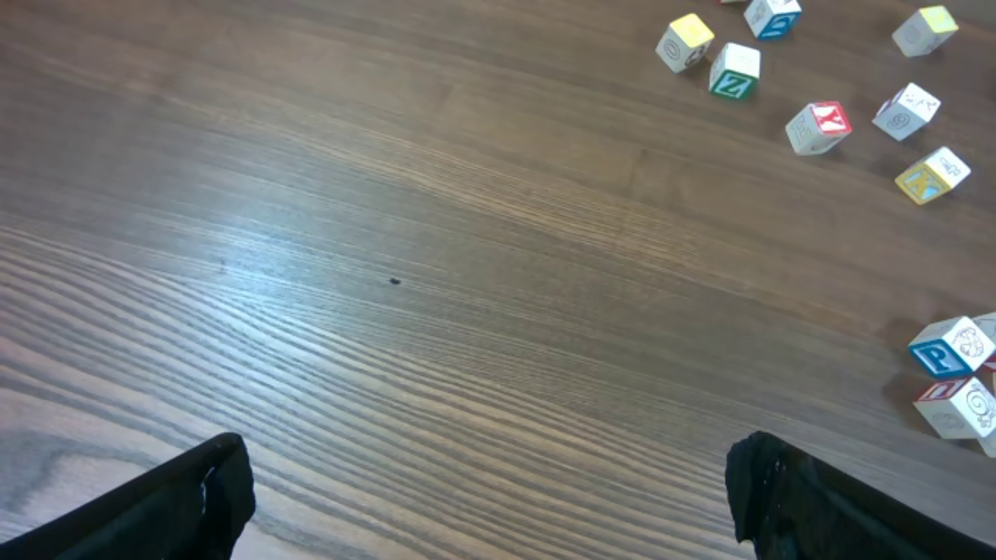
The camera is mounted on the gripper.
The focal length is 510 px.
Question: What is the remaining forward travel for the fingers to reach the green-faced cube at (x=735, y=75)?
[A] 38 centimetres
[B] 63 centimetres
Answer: A

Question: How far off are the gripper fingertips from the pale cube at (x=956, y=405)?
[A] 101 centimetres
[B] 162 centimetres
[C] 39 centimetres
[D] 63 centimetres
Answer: C

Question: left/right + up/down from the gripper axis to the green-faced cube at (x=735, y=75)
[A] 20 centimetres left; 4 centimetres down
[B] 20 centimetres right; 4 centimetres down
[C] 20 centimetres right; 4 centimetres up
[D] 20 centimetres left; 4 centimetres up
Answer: C

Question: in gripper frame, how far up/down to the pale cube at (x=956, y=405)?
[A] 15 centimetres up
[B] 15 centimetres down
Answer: B

